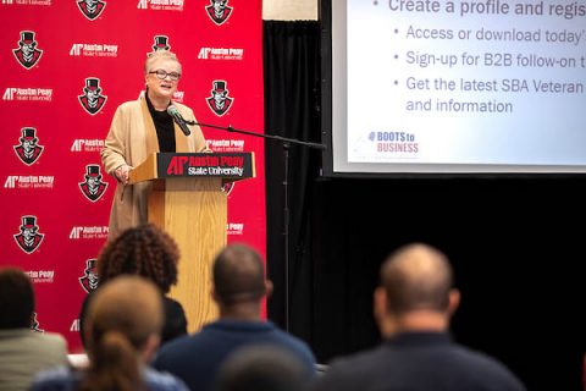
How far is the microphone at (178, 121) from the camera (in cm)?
972.6
